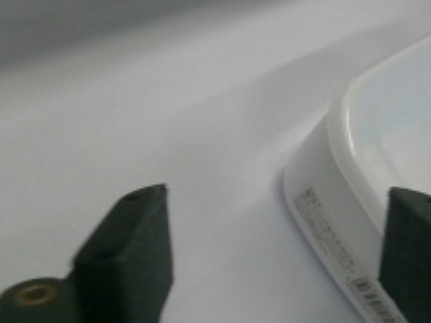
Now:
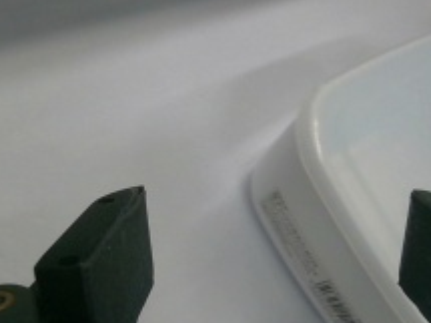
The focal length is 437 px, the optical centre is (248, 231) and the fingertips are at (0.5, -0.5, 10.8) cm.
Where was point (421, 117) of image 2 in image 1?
out of view
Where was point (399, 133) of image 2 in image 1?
out of view
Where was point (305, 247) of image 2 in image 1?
[341, 244]
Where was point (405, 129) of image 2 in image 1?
out of view
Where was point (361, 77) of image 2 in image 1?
[394, 67]
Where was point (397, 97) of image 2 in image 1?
out of view
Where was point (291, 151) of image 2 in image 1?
[323, 147]
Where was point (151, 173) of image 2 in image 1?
[184, 174]
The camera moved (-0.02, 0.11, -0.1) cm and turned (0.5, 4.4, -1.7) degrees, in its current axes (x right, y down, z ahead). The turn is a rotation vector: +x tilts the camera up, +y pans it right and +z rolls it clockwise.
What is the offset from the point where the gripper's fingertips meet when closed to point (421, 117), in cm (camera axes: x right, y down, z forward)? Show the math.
In image 1: out of view, so can't triangulate
Depth ≈ 16.7 cm
Right of the camera = (x - centre x) × depth / focal length = (421 - 248) × 16.7 / 437 = 6.6 cm
Down from the camera = (y - centre y) × depth / focal length = (117 - 231) × 16.7 / 437 = -4.4 cm
Offset = (right, down, depth) - fingertips = (6.6, -4.4, 16.7) - (0.5, -0.5, 10.8) = (6.1, -3.9, 5.9) cm
Would closing now pinch that exact spot? no
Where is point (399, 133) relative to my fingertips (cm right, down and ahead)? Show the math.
In image 1: out of view, so can't triangulate
Depth ≈ 15.9 cm
Right of the camera = (x - centre x) × depth / focal length = (399 - 248) × 15.9 / 437 = 5.5 cm
Down from the camera = (y - centre y) × depth / focal length = (133 - 231) × 15.9 / 437 = -3.6 cm
Offset = (right, down, depth) - fingertips = (5.5, -3.6, 15.9) - (0.5, -0.5, 10.8) = (5.0, -3.1, 5.1) cm
Would closing now pinch that exact spot? no
